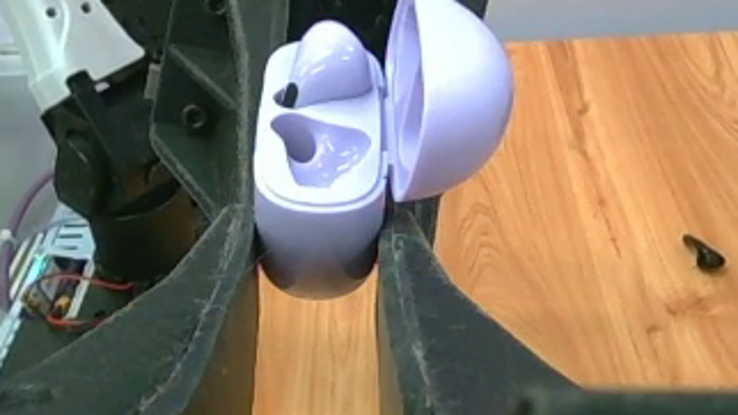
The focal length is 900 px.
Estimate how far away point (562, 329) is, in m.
0.51
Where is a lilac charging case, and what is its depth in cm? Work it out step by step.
Location: (425, 120)
Edges: (256, 222), (477, 18)
Span in pixels = sqrt((477 - 256)^2 + (222 - 18)^2) = 301 px
Physical span ≈ 4.6 cm
Distance from the camera = focal length * physical span / span in pixels = 900 * 4.6 / 301 = 13.8 cm
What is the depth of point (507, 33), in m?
0.82
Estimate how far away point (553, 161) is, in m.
0.64
